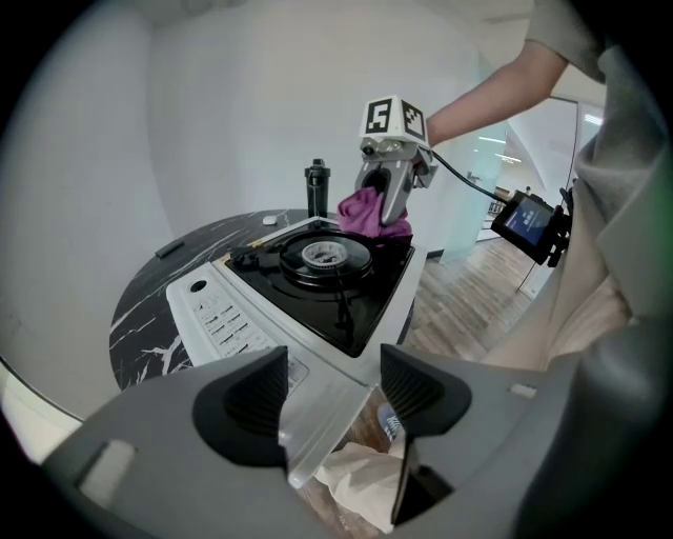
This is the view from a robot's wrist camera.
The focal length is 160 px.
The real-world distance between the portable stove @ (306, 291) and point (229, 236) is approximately 46.3 centimetres.
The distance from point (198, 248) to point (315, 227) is 40.3 centimetres.
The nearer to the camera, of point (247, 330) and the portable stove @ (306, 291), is point (247, 330).
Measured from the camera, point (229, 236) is 46.6 centimetres away.
